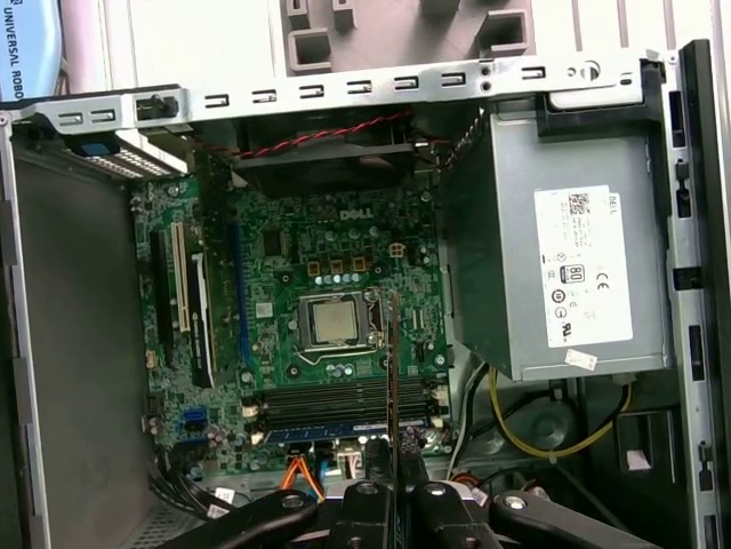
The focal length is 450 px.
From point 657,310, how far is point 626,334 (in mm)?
19

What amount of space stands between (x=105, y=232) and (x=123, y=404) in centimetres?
12.6

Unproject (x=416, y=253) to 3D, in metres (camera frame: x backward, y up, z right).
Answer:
(-0.364, 0.022, 0.042)

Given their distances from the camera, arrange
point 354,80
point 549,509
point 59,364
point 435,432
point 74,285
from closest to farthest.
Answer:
point 549,509 < point 354,80 < point 59,364 < point 74,285 < point 435,432

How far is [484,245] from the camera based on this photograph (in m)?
0.25

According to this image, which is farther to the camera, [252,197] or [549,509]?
[252,197]

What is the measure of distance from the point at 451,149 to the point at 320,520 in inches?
9.84

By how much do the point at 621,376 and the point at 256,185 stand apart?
0.26 m

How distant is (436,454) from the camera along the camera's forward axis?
1.206 feet

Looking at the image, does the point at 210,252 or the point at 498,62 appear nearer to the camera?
the point at 498,62

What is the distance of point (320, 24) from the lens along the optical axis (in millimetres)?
370

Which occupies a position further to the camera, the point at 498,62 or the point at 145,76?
the point at 145,76

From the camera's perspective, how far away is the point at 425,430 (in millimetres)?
358

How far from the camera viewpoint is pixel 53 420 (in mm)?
256

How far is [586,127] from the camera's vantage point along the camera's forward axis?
216 mm

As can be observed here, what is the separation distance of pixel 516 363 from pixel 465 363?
15.3cm

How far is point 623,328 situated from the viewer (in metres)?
0.22

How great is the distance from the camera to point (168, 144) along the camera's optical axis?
0.883ft

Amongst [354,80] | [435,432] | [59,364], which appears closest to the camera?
[354,80]

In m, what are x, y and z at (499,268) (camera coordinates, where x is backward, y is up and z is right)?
(-0.229, 0.006, 0.069)

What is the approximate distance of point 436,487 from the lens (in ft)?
0.40

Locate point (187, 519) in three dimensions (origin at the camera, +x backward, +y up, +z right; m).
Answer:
(-0.338, -0.180, -0.133)

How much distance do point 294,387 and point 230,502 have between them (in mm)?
93
